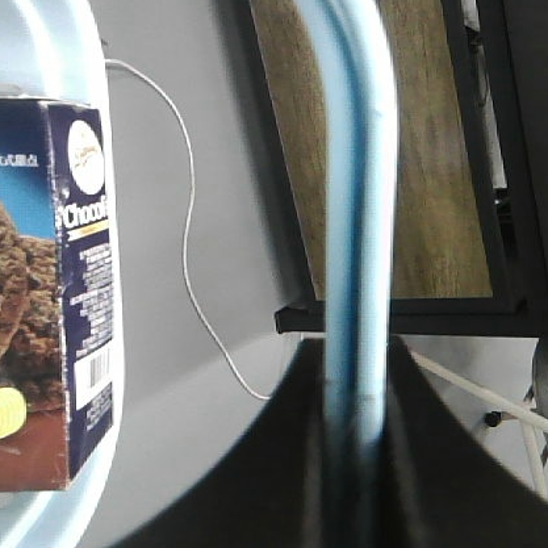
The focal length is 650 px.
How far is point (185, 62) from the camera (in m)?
1.319
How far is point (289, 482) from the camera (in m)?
0.072
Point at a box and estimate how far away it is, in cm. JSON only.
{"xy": [28, 241], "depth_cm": 20.4}
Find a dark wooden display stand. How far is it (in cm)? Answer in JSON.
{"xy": [515, 260], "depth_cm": 119.1}
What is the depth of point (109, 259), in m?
0.216
